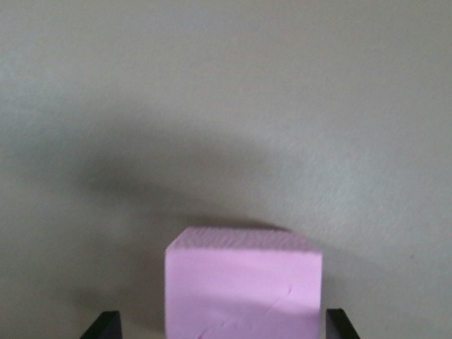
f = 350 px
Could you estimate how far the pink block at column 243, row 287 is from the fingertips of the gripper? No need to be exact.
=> About 4 centimetres
